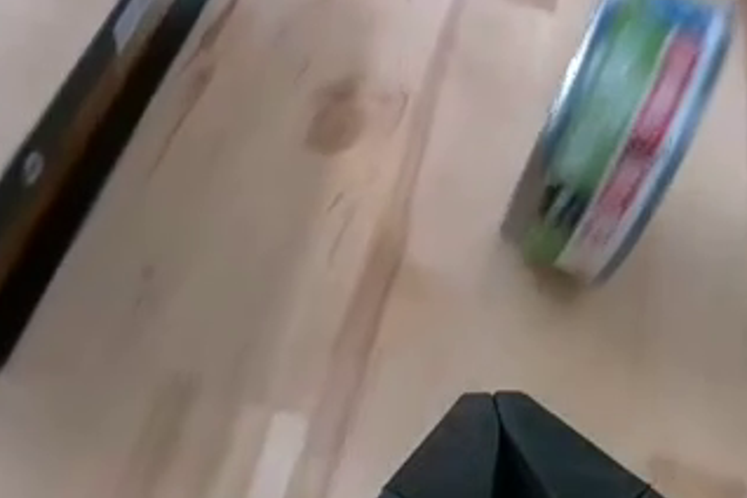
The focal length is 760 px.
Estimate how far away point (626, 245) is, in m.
0.210
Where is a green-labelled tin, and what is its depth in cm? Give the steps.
Pixel: (616, 137)
Opposite edges: (556, 102), (681, 157)
Size in the image = sqrt((681 - 556)^2 + (157 - 102)^2) = 137 px
Real size ≈ 3.5 cm
Depth = focal length * real size / size in the image = 760 * 3.5 / 137 = 19.4 cm
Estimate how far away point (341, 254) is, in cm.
22.9
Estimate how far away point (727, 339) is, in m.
0.244
